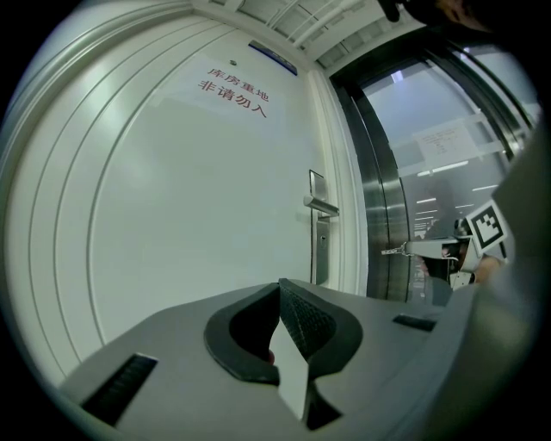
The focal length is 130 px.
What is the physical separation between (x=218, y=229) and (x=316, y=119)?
1.888ft

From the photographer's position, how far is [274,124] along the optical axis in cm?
30.6

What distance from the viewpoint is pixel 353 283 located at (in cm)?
35.5

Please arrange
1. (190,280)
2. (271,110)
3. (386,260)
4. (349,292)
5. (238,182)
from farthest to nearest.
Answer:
(386,260), (349,292), (271,110), (238,182), (190,280)

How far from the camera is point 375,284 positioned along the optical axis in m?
0.47

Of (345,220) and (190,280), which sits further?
(345,220)

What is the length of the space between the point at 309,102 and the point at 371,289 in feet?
2.96

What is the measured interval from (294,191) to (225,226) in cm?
18.5

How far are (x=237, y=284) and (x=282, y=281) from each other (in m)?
0.14

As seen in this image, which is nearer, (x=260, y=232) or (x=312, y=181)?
(x=260, y=232)

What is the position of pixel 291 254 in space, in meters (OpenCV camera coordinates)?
(0.031, 0.079, 0.284)

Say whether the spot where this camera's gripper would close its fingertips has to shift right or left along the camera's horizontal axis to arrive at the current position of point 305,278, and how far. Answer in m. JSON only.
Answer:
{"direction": "right", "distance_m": 0.060}

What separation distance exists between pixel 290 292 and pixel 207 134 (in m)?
0.28

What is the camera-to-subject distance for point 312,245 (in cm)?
32.8

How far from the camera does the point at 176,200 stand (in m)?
0.16

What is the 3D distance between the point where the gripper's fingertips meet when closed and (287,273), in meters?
0.17

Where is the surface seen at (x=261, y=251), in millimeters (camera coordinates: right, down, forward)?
(-31, 62, 240)

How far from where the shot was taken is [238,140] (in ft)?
0.78

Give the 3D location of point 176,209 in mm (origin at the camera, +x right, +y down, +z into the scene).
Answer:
(-150, -14, 163)

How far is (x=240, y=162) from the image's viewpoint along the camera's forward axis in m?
0.24

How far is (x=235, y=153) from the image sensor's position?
231 mm

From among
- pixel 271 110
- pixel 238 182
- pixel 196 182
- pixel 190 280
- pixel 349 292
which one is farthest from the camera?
pixel 349 292

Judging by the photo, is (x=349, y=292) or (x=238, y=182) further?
(x=349, y=292)

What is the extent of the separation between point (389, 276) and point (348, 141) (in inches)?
28.81

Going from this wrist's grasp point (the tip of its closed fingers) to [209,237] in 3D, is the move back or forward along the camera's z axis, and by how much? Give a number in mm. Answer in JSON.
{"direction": "forward", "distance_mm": 79}

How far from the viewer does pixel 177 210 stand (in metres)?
0.16

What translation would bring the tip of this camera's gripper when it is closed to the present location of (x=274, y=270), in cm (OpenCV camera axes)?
(-1.5, 5.0, 14.2)
